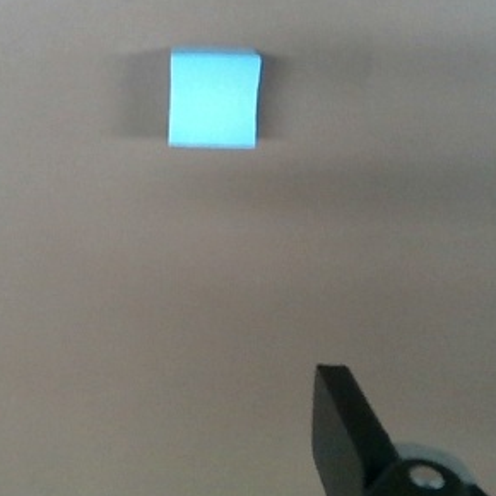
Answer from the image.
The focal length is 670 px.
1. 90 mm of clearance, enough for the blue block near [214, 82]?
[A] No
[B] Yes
[B] Yes
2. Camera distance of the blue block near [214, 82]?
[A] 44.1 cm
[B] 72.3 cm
[A] 44.1 cm
